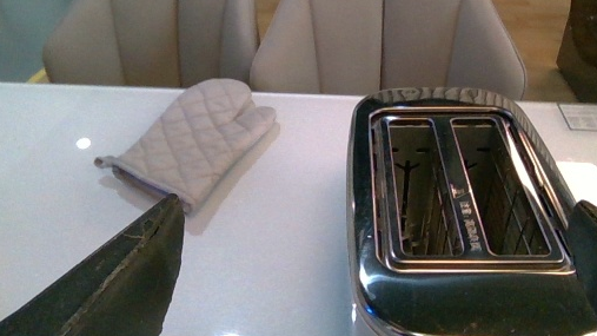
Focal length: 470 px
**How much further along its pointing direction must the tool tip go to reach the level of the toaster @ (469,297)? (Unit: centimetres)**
About 9.5 centimetres.

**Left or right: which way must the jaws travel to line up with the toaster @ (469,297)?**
Going by the photo, right.

